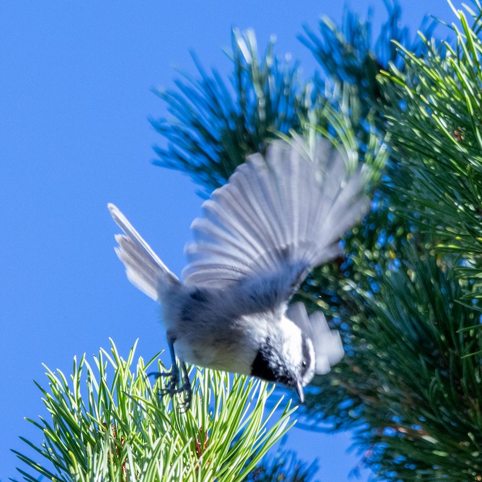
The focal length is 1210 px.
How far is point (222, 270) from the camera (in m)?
0.384
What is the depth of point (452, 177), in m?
0.302
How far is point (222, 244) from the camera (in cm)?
37.1
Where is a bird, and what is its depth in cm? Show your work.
Location: (255, 266)
Endpoints: (175, 394), (331, 142)
Size in the image = sqrt((331 - 175)^2 + (394 - 142)^2) = 296 px
Real size ≈ 9.2 cm
Depth = focal length * real size / size in the image = 1210 * 9.2 / 296 = 37.6 cm
